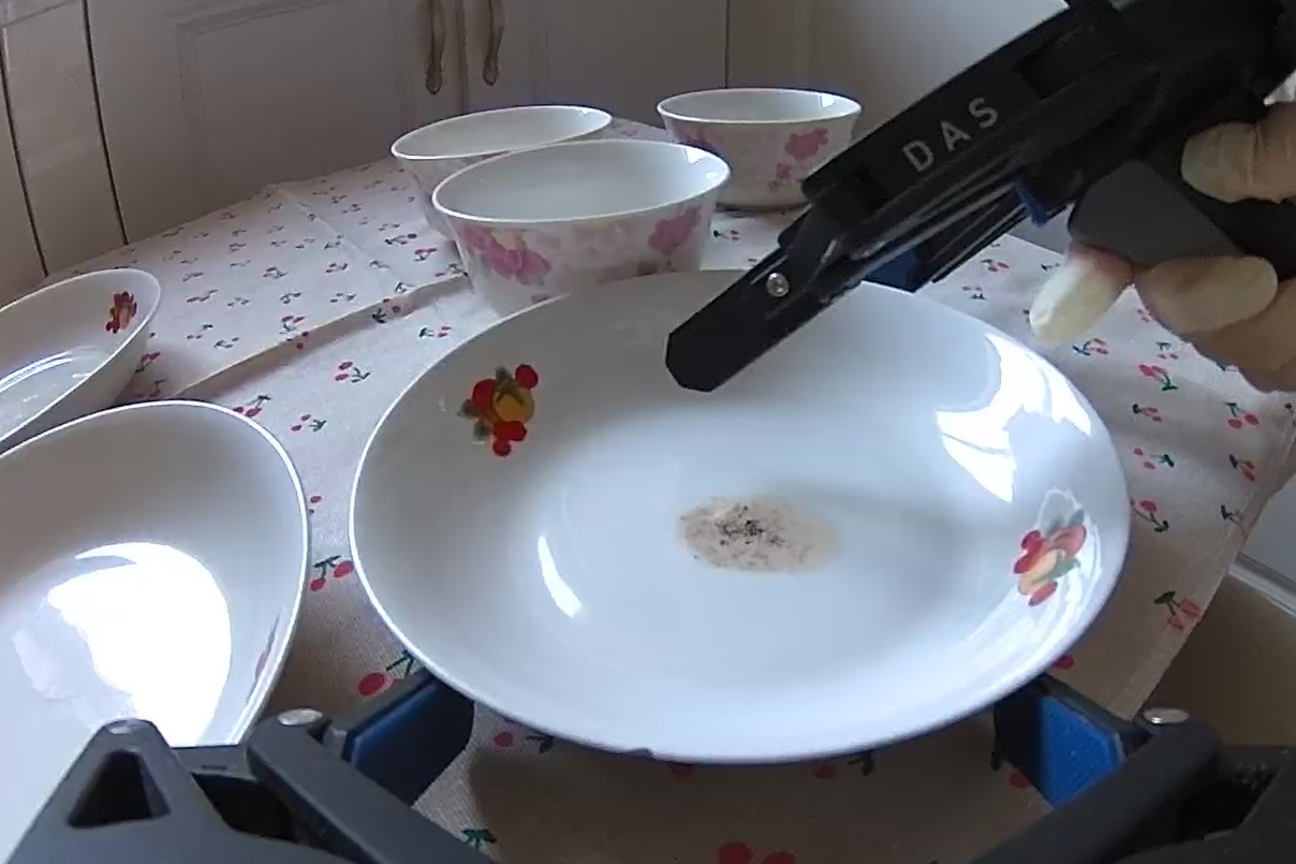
| brown stain pixel | column 738, row 524 |
| cherry-print tablecloth visible | true |
